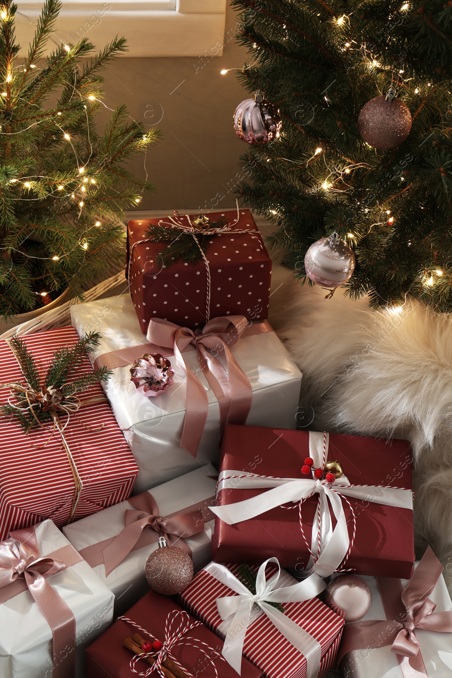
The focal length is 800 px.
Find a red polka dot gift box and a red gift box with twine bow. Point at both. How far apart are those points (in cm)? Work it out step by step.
Red polka dot gift box: pixel (202, 280), depth ≈ 120.7 cm
Red gift box with twine bow: pixel (315, 502), depth ≈ 112.2 cm
Difference across the image ≈ 35.8 cm
Depth difference = 120.7 - 112.2 = 8.5 cm
Distance = √(difference across the image² + depth difference²) = √(35.8² + 8.5²) = 36.8 cm
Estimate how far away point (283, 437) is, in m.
1.181
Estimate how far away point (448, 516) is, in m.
1.142
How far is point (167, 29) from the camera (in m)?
1.450
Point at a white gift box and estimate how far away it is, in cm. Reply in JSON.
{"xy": [168, 408], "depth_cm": 116.3}
